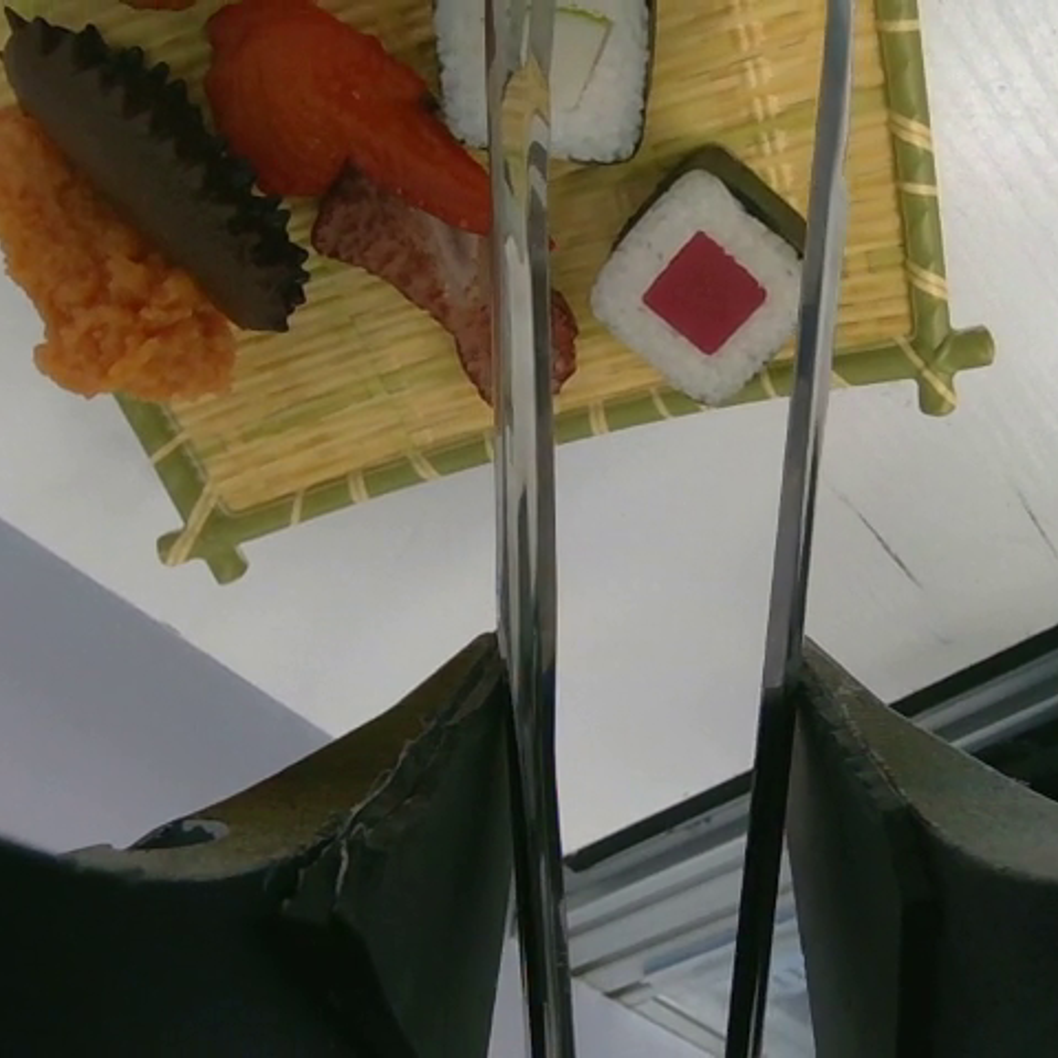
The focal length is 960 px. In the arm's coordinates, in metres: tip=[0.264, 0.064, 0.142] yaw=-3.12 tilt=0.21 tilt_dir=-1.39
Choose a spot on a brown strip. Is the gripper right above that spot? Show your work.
Brown strip: pixel (430, 254)
Going straight down, the gripper lands at: (667, 379)
Offset right in the image ≈ -0.056 m
Offset up in the image ≈ 0.022 m
Image right, in the arm's axes = (cos(yaw), sin(yaw)) = (cos(-3.12), sin(-3.12)) = (-1.000, -0.022)
Image up, in the arm's axes = (-sin(yaw), cos(yaw)) = (0.022, -1.000)
Move = offset right · image right + offset up · image up = -0.056 · (-1.000, -0.022) + 0.022 · (0.022, -1.000) = (0.056, -0.021) m
New position = tip + move = (0.264, 0.064) + (0.056, -0.021) = (0.320, 0.043) m
Distance to move = √(0.056² + (-0.021)²) = 0.060 m
Lined up (within 0.02 m)? 0.060 ≥ 0.02, so no
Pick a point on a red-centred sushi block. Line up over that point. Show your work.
Red-centred sushi block: pixel (704, 287)
Going straight down, the gripper lands at: (667, 379)
Offset right in the image ≈ 0.007 m
Offset up in the image ≈ 0.022 m
Image right, in the arm's axes = (cos(yaw), sin(yaw)) = (cos(-3.12), sin(-3.12)) = (-1.000, -0.022)
Image up, in the arm's axes = (-sin(yaw), cos(yaw)) = (0.022, -1.000)
Move = offset right · image right + offset up · image up = 0.007 · (-1.000, -0.022) + 0.022 · (0.022, -1.000) = (-0.007, -0.022) m
New position = tip + move = (0.264, 0.064) + (-0.007, -0.022) = (0.257, 0.042) m
Distance to move = √((-0.007)² + (-0.022)²) = 0.023 m
Lined up to begin with (within 0.02 m)? 0.023 ≥ 0.02, so no
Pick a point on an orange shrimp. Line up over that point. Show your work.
Orange shrimp: pixel (100, 287)
Going straight down, the gripper lands at: (667, 379)
Offset right in the image ≈ -0.121 m
Offset up in the image ≈ 0.025 m
Image right, in the arm's axes = (cos(yaw), sin(yaw)) = (cos(-3.12), sin(-3.12)) = (-1.000, -0.022)
Image up, in the arm's axes = (-sin(yaw), cos(yaw)) = (0.022, -1.000)
Move = offset right · image right + offset up · image up = -0.121 · (-1.000, -0.022) + 0.025 · (0.022, -1.000) = (0.122, -0.022) m
New position = tip + move = (0.264, 0.064) + (0.122, -0.022) = (0.386, 0.042) m
Distance to move = √(0.122² + (-0.022)²) = 0.124 m
Lined up to begin with (within 0.02 m)? 0.124 ≥ 0.02, so no
